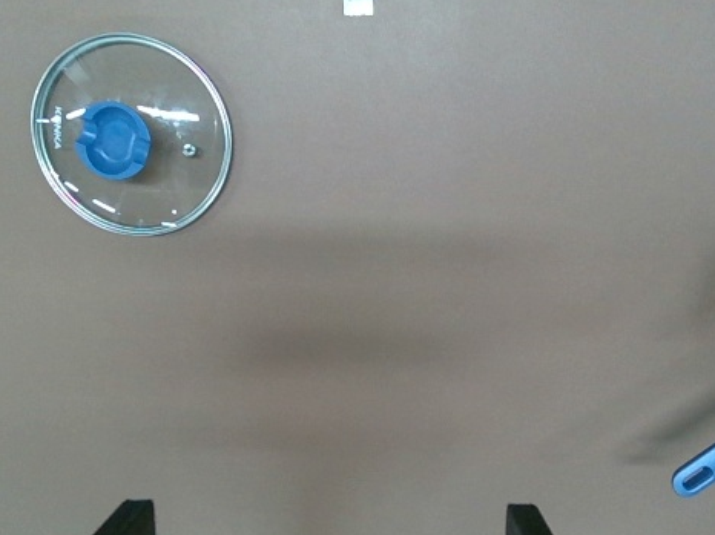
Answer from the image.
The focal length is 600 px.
If someone looks at a mirrored copy of this photo, which side, left or right, should they search for the lid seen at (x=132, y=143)? right
Would lifting the lid straight up in the picture leave it on the left side of the image? yes
